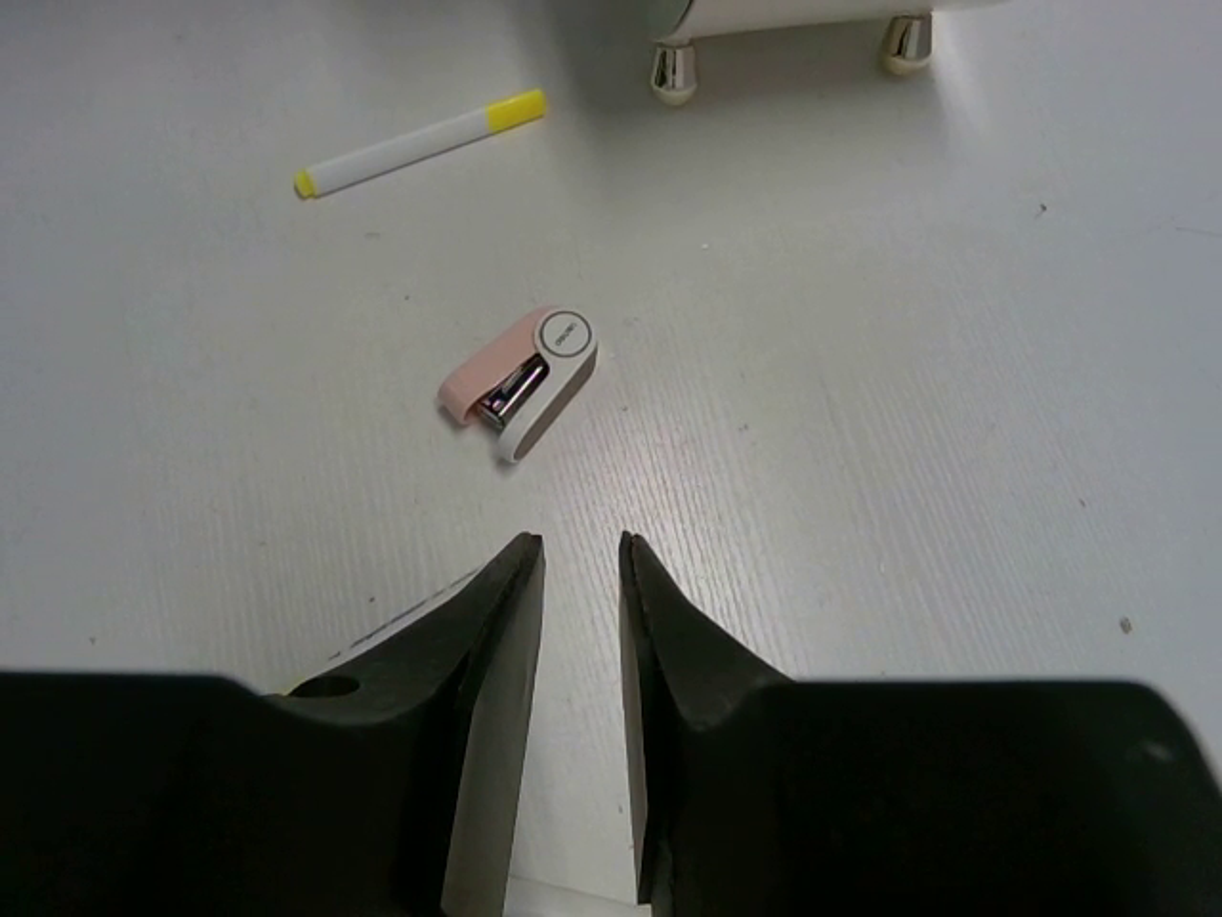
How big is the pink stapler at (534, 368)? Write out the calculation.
Real size ≈ 5.8 cm
Endpoints: (484, 419), (584, 319)
Size in pixels = √((584 − 484)² + (419 − 319)²) = 141 px
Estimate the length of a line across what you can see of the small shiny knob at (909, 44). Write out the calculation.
Real size ≈ 2.3 cm
Endpoints: (883, 44), (930, 44)
Size in pixels = 930 − 883 = 47 px
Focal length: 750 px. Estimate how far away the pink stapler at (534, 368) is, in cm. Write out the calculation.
Distance = focal length × real size / size in pixels = 750 × 5.8 / 141 = 30.9 cm
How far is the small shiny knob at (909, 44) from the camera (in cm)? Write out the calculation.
Distance = focal length × real size / size in pixels = 750 × 2.3 / 47 = 36.7 cm
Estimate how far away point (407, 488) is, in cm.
31.0
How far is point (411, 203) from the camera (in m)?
0.345
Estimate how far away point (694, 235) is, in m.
0.354
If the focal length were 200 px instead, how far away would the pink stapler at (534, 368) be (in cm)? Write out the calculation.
Distance = focal length × real size / size in pixels = 200 × 5.8 / 141 = 8.2 cm
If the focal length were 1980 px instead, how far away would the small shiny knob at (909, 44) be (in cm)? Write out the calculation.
Distance = focal length × real size / size in pixels = 1980 × 2.3 / 47 = 96.9 cm
